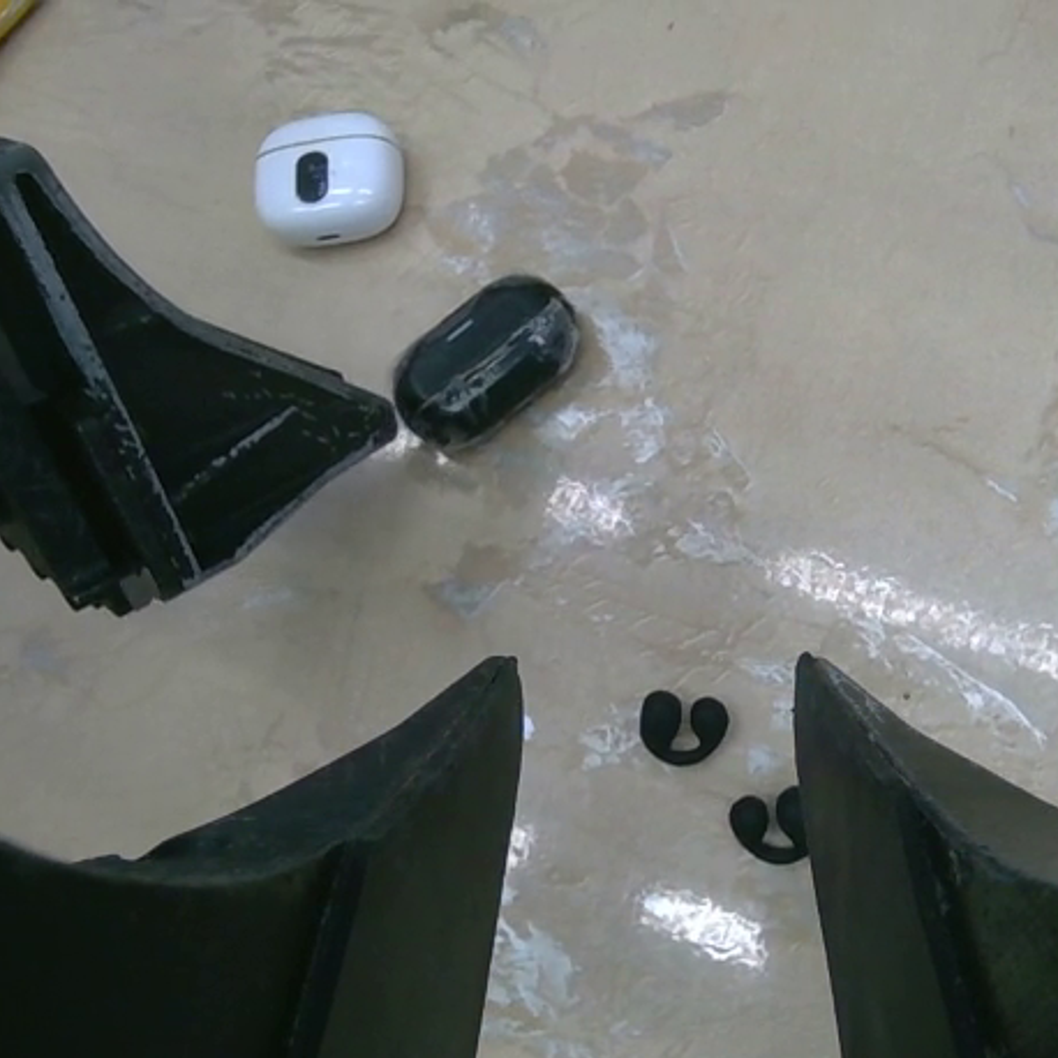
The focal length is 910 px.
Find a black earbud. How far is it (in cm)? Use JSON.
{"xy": [661, 714], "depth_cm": 27.9}
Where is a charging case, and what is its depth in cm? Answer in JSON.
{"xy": [329, 172], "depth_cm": 31.3}
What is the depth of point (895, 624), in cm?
28.0
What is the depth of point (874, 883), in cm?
9.2
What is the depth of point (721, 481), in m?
0.296
